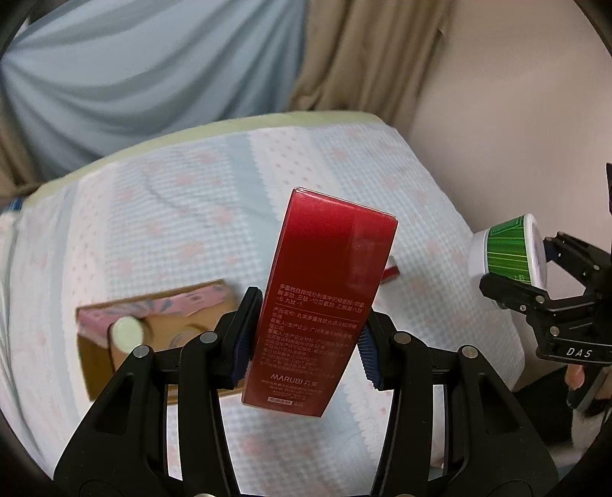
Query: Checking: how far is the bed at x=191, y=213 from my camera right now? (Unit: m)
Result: 0.503
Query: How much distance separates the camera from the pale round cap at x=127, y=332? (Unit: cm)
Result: 31.2
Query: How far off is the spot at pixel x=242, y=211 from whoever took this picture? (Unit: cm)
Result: 52.3
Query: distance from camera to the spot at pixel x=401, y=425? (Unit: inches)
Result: 1.8
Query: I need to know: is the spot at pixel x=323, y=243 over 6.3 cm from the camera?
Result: Yes
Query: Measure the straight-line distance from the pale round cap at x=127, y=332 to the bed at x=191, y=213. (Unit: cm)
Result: 30.4
